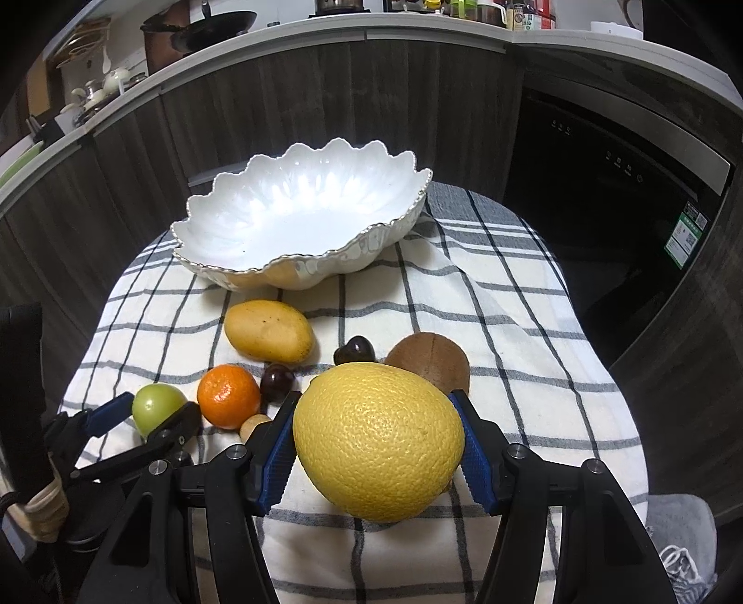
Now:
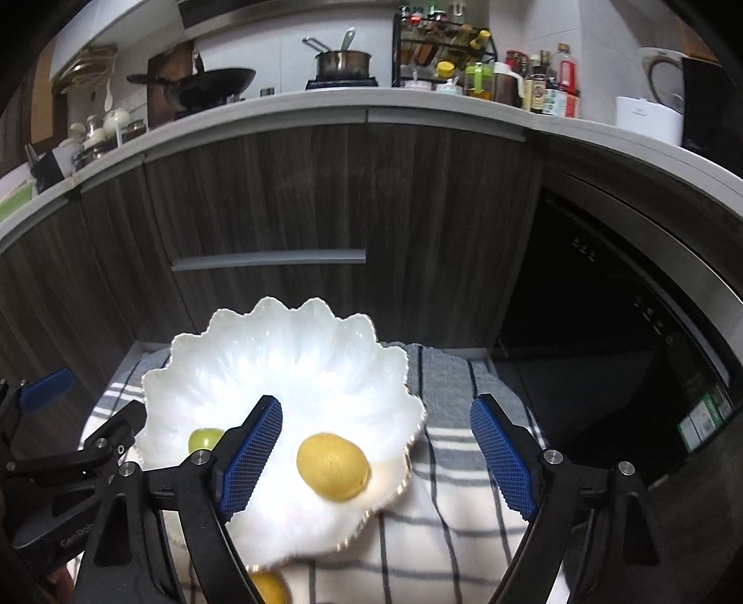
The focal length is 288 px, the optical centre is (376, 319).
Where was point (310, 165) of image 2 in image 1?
[319, 76]
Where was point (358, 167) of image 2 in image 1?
[361, 75]
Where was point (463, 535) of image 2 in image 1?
[479, 285]
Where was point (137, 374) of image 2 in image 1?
[169, 234]
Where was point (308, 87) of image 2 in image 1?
[310, 17]
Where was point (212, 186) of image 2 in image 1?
[229, 103]
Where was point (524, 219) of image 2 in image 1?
[511, 117]
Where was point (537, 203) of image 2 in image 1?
[521, 102]
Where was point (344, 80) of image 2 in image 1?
[342, 14]
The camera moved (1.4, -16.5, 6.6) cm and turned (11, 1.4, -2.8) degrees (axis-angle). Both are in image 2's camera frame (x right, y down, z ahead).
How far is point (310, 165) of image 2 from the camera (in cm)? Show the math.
Match in image 1: (319, 76)
Lens distortion: too large to triangulate
Depth by eye ≈ 54.6 cm
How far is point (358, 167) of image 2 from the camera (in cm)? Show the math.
Match in image 1: (361, 75)
Lens distortion: too large to triangulate
Depth by eye ≈ 55.2 cm
